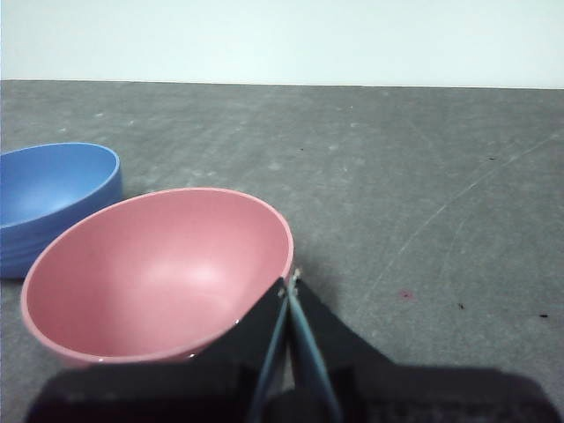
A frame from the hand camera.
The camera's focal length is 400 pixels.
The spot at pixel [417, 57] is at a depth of 713 millimeters.
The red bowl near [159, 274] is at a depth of 288 millimeters.
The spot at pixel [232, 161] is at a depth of 504 millimeters.
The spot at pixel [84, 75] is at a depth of 889 millimeters.
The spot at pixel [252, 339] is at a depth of 89 millimeters.
